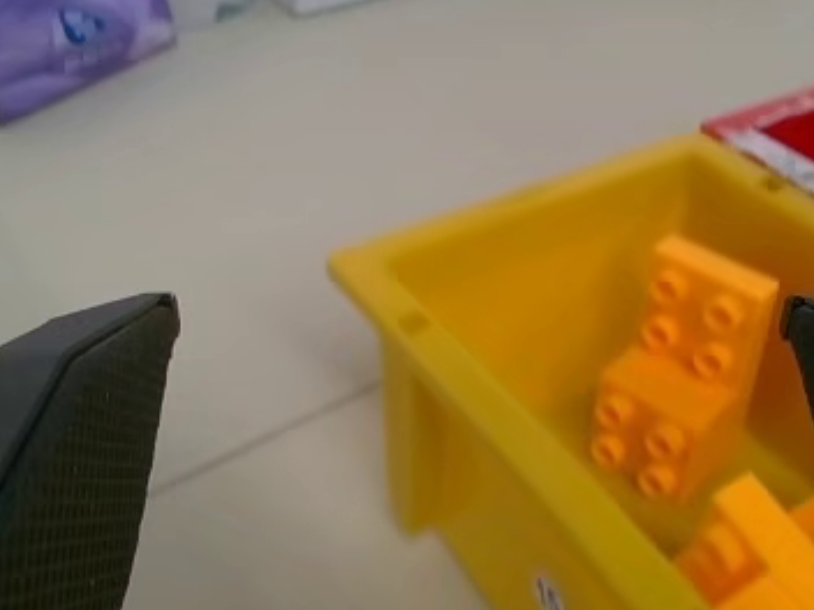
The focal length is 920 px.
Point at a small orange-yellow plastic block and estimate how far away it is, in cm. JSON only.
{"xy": [671, 396], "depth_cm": 23.7}
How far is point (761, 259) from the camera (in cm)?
24.3
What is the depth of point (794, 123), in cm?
27.7
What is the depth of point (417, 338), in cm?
19.8
